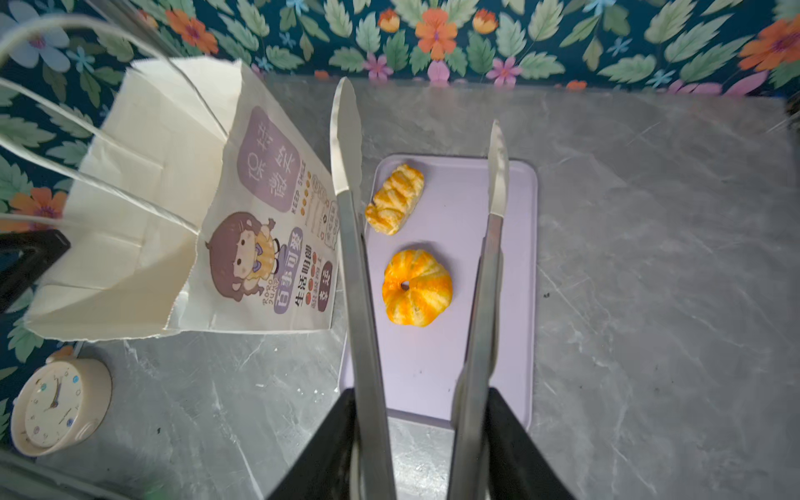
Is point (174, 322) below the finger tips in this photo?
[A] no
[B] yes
A
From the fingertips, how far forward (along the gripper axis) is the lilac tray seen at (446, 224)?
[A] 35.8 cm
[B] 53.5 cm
A
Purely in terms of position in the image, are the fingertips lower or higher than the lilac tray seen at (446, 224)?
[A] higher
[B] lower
B
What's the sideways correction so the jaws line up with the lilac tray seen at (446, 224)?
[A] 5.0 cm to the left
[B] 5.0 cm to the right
B
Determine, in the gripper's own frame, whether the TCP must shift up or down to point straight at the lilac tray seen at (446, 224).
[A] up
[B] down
B
